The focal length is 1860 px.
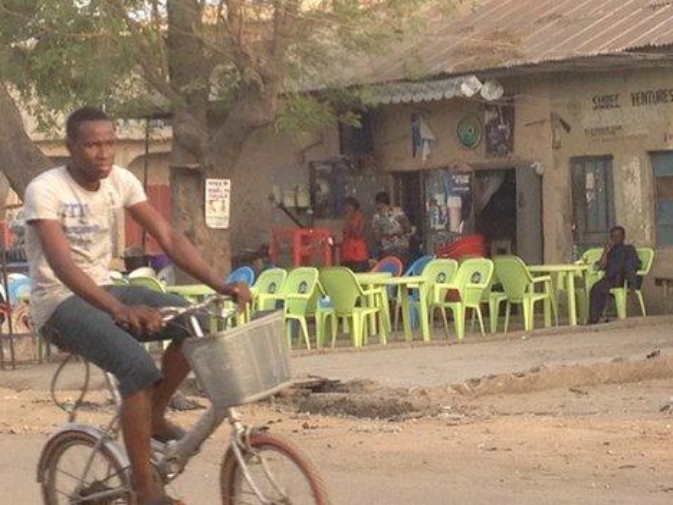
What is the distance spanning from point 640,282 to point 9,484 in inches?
538

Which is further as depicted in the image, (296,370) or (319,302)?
(319,302)

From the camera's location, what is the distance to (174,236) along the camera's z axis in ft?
25.4

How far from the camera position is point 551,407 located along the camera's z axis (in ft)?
48.1

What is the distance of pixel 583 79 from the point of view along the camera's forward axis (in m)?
24.2

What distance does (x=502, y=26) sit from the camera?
2556 cm

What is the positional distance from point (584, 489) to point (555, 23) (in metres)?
15.7

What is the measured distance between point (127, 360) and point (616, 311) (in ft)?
53.4

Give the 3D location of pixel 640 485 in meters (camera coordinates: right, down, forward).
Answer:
(1.60, 1.22, 9.82)

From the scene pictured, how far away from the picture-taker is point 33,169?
70.8 ft

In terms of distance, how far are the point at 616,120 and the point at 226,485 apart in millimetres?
17237

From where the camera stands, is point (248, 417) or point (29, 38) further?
point (29, 38)

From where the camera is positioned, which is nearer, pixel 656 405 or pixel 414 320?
pixel 656 405

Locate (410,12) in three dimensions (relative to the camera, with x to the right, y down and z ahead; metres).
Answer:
(0.91, -2.95, 22.95)

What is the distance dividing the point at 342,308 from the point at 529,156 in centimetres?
568

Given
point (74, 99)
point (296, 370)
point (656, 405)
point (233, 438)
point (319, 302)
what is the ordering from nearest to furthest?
point (233, 438) < point (656, 405) < point (296, 370) < point (319, 302) < point (74, 99)

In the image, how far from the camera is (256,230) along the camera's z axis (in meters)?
28.8

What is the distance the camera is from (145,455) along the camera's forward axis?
24.5ft

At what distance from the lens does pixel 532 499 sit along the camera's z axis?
9329mm

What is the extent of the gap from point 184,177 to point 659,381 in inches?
335

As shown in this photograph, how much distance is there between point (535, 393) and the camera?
15.8 metres

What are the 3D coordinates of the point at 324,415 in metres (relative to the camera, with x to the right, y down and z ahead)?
(-0.10, 1.27, 14.51)

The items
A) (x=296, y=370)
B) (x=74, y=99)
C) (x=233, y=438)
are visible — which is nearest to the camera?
(x=233, y=438)
